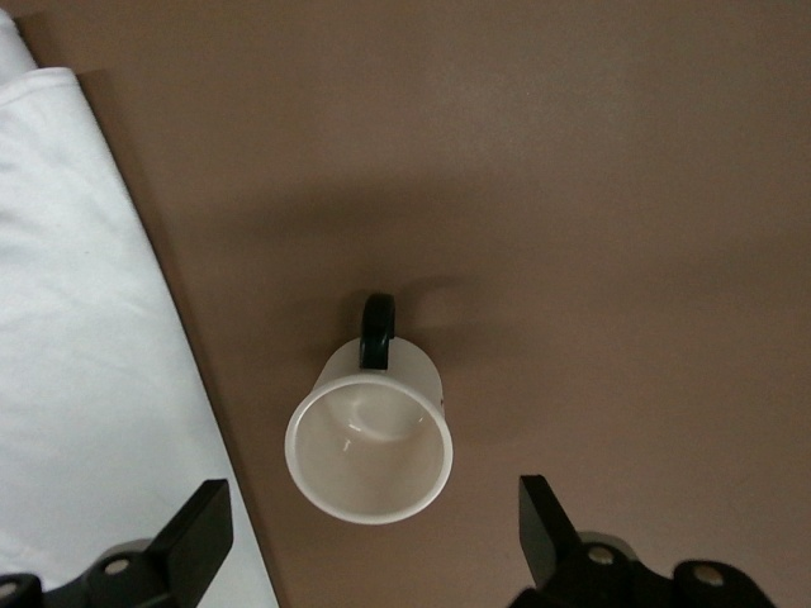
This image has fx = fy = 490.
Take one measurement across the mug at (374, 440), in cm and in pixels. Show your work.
Actual size ≈ 11.5 cm
Edge pixels: (328, 512), (428, 357)
Apparent size = sqrt((428 - 328)^2 + (512 - 357)^2) = 184 px
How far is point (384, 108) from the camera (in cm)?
30.6
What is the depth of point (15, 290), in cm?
34.6
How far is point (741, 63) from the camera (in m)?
0.292
